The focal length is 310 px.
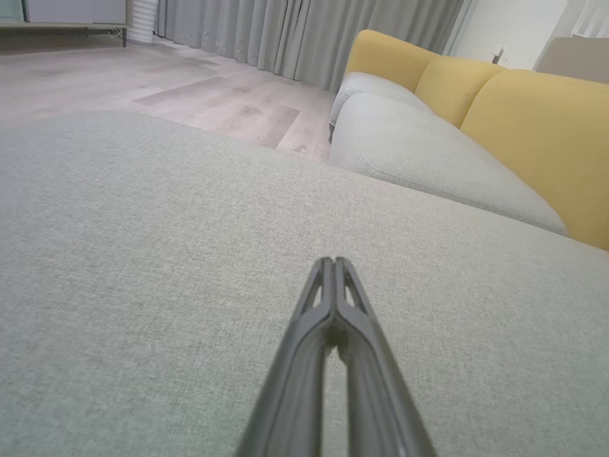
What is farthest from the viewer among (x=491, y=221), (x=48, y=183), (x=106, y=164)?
(x=491, y=221)

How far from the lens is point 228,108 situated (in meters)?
1.91

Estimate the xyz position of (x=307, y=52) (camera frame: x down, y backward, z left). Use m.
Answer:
(-1.912, -3.430, -0.043)

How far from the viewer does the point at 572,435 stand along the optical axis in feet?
0.56

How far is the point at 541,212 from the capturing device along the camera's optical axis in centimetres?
67.3

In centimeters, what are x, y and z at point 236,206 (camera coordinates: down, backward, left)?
(-1.9, -28.6, 6.0)

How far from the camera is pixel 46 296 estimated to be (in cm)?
17.7

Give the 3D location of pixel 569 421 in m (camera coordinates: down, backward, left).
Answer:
(0.128, -0.180, -0.176)

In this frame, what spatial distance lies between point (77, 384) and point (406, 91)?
2443mm

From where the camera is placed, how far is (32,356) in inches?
5.98

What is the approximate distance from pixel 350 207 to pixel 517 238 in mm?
238

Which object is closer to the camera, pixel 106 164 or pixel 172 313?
pixel 172 313

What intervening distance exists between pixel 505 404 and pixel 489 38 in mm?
2862

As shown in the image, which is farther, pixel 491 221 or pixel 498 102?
pixel 498 102

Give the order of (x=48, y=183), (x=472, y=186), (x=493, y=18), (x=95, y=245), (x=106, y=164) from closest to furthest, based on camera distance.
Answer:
(x=95, y=245), (x=48, y=183), (x=106, y=164), (x=472, y=186), (x=493, y=18)

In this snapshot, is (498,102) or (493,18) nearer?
(498,102)

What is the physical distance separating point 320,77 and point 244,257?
3731 millimetres

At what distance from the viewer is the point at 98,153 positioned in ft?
1.05

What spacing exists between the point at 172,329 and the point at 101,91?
183.6 cm

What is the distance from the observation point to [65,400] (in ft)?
0.46

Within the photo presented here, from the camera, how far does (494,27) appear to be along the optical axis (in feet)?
7.16

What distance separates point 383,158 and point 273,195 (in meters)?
0.43

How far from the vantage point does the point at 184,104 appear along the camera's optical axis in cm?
176.1
